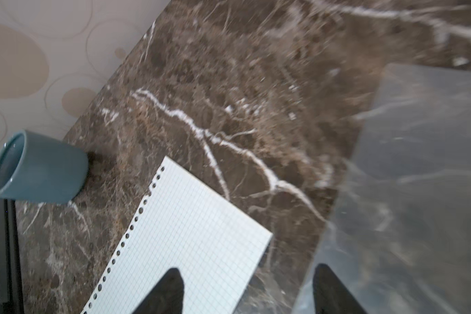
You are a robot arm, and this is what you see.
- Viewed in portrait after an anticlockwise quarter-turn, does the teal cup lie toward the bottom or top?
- bottom
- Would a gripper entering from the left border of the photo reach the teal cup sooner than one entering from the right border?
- yes
